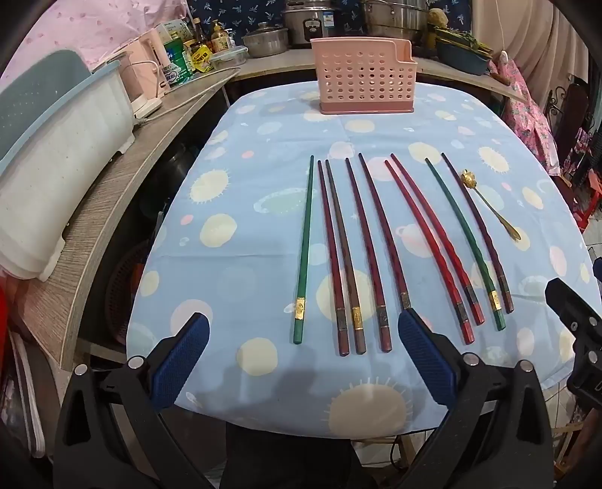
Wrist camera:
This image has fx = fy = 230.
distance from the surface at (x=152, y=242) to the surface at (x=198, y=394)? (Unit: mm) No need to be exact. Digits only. 460
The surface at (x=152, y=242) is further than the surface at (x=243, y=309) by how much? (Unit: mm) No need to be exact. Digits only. 294
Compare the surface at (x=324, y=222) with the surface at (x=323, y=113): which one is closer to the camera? surface at (x=324, y=222)
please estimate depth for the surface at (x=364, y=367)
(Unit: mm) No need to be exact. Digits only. 159
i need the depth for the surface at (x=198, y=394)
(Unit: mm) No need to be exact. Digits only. 159
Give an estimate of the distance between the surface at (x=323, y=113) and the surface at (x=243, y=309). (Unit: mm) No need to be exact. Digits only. 360
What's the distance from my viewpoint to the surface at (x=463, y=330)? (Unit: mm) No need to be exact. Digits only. 155
